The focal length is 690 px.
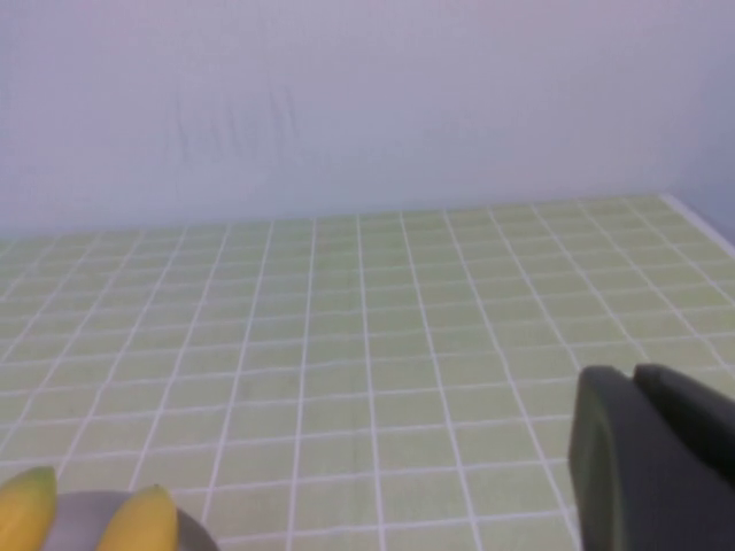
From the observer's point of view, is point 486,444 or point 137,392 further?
point 137,392

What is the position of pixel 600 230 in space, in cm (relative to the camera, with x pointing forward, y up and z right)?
(68.9, 6.0, 23.1)

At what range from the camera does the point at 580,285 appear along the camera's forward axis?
591 mm

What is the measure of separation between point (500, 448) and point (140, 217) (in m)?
0.501

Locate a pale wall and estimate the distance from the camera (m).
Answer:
[345, 103], 0.692 m

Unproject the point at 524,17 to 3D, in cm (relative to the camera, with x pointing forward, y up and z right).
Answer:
(65.3, 25.4, 14.8)

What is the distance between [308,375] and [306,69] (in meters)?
0.326

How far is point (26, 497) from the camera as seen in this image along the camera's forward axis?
0.339 metres

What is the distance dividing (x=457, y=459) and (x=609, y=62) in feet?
1.494

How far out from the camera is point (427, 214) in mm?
752

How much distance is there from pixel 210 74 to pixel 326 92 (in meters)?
0.112

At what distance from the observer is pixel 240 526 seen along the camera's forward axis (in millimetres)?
377

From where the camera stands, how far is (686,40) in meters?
0.671

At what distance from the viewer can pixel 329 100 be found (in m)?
0.691

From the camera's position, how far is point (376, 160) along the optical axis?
72.6 cm

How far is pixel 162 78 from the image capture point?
677 mm

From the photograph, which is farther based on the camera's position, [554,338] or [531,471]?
[554,338]

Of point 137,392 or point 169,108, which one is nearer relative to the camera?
point 137,392
